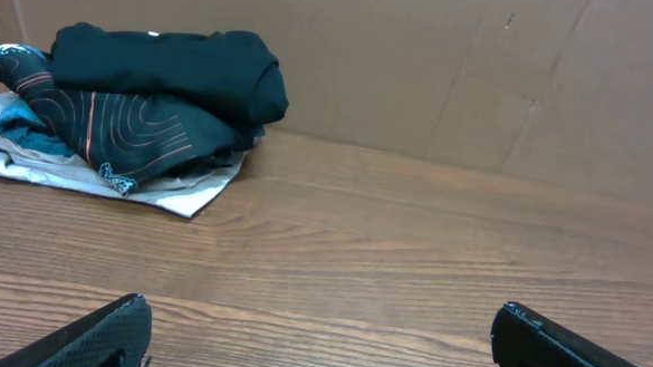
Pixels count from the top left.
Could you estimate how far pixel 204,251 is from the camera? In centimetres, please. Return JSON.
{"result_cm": 33.8}
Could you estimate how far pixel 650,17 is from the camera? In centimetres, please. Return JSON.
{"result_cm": 52.7}
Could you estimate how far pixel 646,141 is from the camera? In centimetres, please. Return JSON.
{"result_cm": 62.5}
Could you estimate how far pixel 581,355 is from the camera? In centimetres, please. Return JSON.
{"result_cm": 6.5}
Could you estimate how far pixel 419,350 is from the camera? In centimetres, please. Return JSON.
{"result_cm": 29.3}
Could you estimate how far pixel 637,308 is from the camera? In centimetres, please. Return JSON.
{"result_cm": 40.3}
